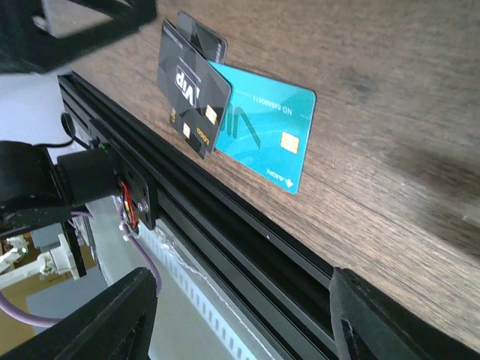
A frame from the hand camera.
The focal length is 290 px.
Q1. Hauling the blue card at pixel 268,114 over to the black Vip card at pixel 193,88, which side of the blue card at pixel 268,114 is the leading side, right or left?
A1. Left.

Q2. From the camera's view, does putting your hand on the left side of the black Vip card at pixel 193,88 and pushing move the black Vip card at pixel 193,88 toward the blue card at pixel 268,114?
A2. Yes.

